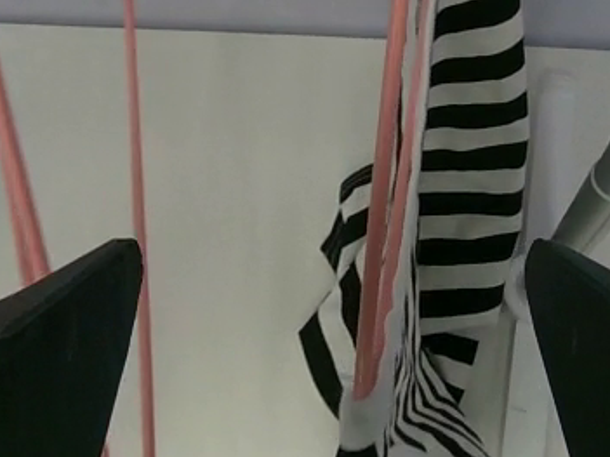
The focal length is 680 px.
How far forward, along the gripper's axis, is the cloth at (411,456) from the tips of the jaws?

0.6 cm

How far to the side of the end effector does the cloth lie?
a: right: 3.1 cm b: left: 3.1 cm

a

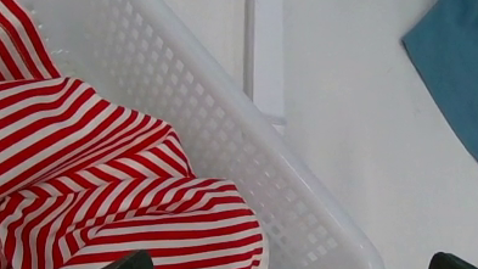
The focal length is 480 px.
How far forward, along the gripper's axis, is the white basket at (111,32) from the tips of the jaws?
a: 22.8 cm b: 47.6 cm

a

How far to the side of the end effector does the white basket lie?
a: right: 13.5 cm b: left: 13.5 cm

b

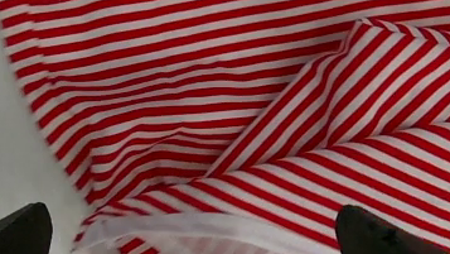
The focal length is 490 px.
How far forward, along the gripper's axis, is the red-striped garment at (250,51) from the tips of the jaws?
a: 15.1 cm b: 40.4 cm c: 24.7 cm

a

How far to the side of the end effector does the red-striped garment lie?
a: left: 2.8 cm b: right: 2.8 cm

b

